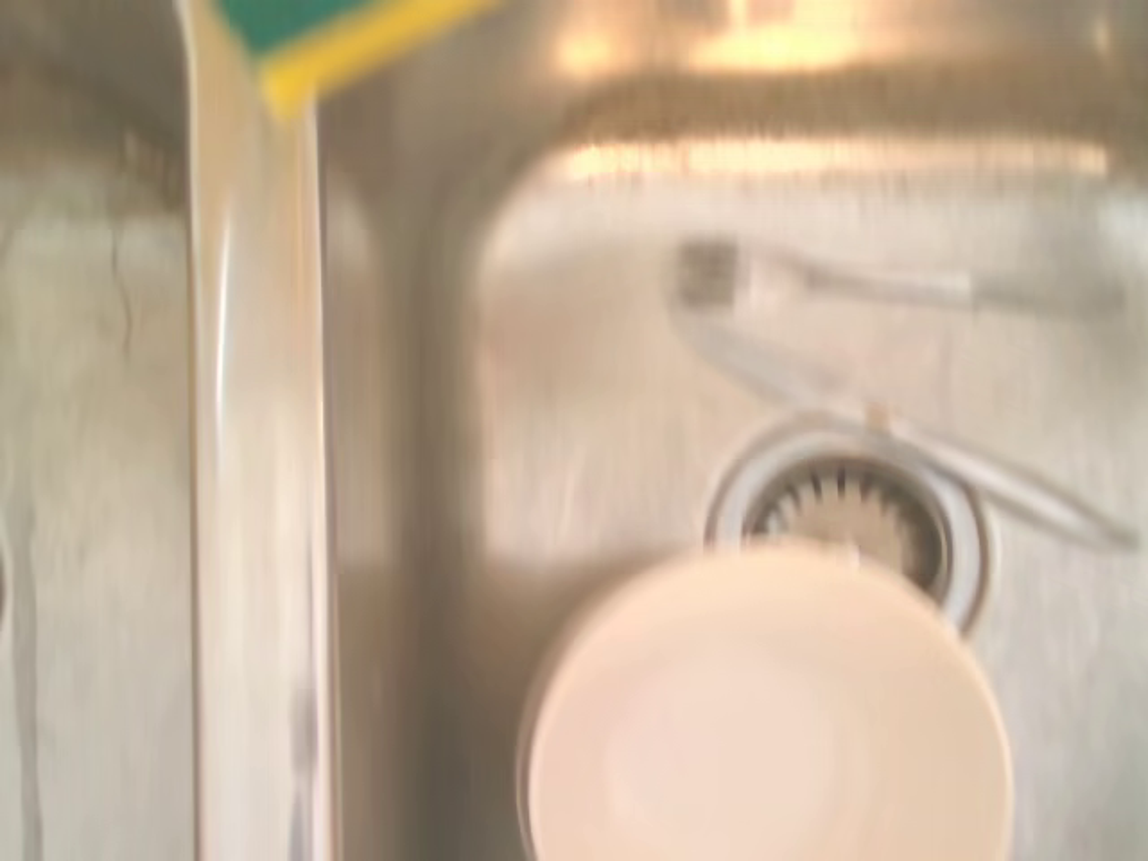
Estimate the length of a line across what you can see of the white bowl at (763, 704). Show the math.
True size ~ 14.9 cm
Opposite edges: (537, 702), (992, 702)
Size in the image = 992 - 537 = 455 px
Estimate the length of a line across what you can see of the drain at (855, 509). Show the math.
True size ~ 11.6 cm
Opposite edges: (734, 467), (988, 556)
Size in the image = sqrt((988 - 734)**2 + (556 - 467)**2) = 269 px
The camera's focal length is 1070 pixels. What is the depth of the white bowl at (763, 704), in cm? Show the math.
Distance = focal length * true size / size in the image = 1070 * 14.9 / 455 = 35.0 cm
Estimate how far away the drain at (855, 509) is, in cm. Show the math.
Distance = focal length * true size / size in the image = 1070 * 11.6 / 269 = 46.1 cm
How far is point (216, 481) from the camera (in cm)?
24.4
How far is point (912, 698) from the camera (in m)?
0.365
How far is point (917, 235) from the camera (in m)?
0.467
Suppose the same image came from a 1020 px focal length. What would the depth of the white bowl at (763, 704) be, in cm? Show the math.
Distance = focal length * true size / size in the image = 1020 * 14.9 / 455 = 33.4 cm
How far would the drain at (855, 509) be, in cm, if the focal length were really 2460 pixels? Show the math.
Distance = focal length * true size / size in the image = 2460 * 11.6 / 269 = 106.1 cm
